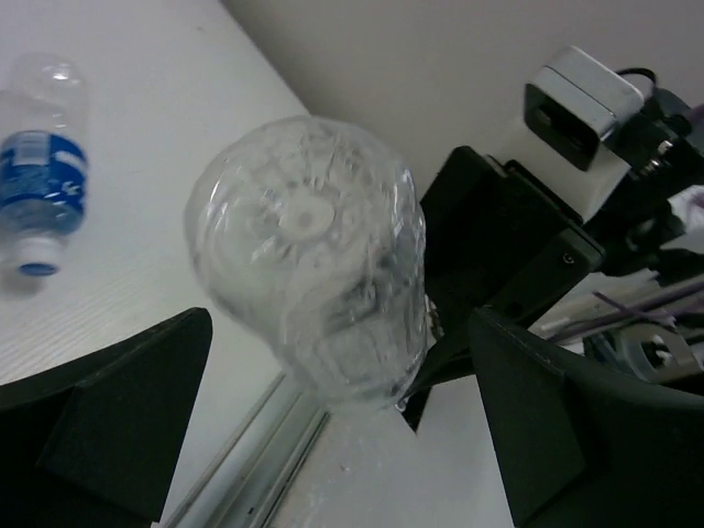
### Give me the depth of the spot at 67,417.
Somewhere near 0.078 m.

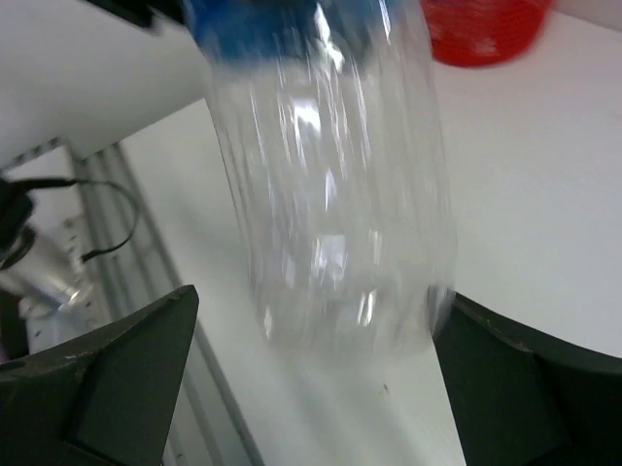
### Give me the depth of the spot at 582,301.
Somewhere near 0.335 m.

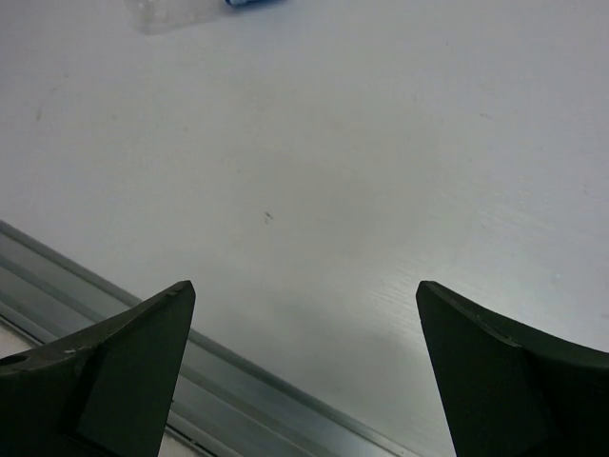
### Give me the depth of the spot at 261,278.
Somewhere near 0.319 m.

